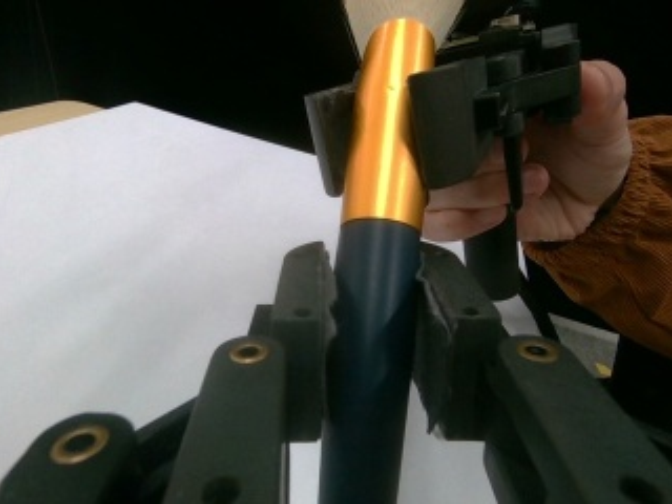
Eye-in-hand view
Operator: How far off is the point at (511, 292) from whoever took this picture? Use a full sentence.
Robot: The scene depth at the point at (511, 292) is 21.4 cm.
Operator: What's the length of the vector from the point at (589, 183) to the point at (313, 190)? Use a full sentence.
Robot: A straight line from the point at (589, 183) to the point at (313, 190) would be 30.1 cm long.
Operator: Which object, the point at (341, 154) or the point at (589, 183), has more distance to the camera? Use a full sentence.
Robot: Comparing how far the point at (341, 154) and the point at (589, 183) are from the camera, the farther is the point at (589, 183).
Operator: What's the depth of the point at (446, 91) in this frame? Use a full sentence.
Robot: The depth of the point at (446, 91) is 8.9 cm.
